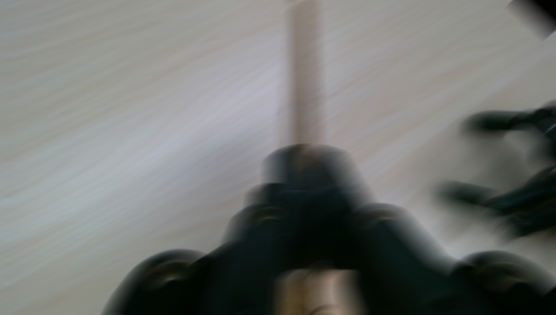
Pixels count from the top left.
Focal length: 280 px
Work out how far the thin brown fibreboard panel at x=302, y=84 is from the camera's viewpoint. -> 98 mm, roughly.
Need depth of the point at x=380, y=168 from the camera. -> Maybe 305 mm.
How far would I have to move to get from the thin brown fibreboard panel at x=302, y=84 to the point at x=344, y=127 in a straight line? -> The distance is about 229 mm.
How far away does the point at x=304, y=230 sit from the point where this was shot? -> That's 81 mm.
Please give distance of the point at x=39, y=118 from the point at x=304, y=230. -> It comes to 329 mm.
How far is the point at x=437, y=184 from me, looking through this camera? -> That's 305 mm.
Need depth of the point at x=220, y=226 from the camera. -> Looks like 269 mm.
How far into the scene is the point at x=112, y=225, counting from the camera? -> The camera is 260 mm from the point at x=112, y=225.
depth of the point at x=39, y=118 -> About 287 mm from the camera.
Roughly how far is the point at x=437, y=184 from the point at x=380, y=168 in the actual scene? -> Somewhere around 64 mm.
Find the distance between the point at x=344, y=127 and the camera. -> The depth is 317 mm.
